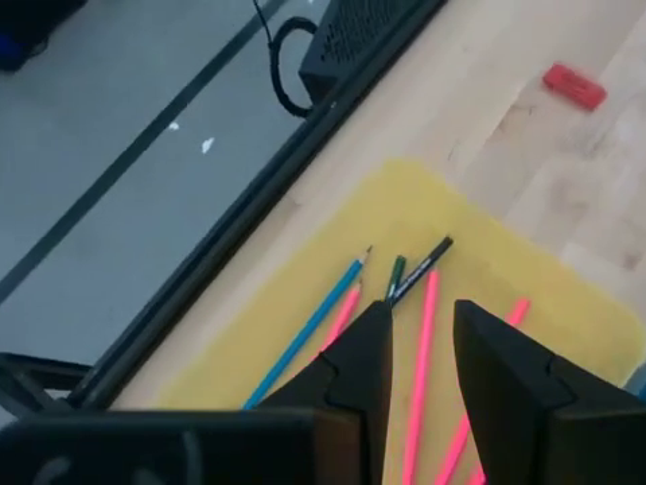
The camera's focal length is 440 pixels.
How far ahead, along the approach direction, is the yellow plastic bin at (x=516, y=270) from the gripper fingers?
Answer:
About 19.1 cm
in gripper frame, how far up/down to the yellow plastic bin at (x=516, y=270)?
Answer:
Down 6.7 cm
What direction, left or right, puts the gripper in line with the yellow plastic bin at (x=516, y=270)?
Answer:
Right
